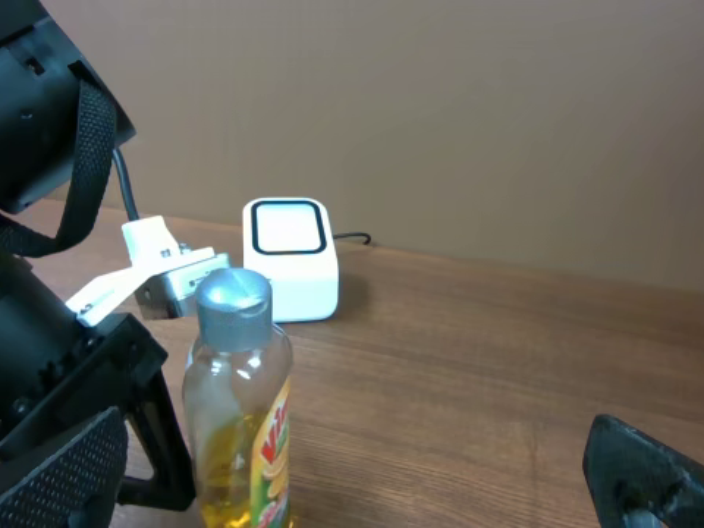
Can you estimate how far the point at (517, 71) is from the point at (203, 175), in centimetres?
42.5 cm
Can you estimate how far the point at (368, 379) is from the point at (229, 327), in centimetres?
22.7 cm
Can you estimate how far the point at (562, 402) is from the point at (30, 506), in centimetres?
39.0 cm
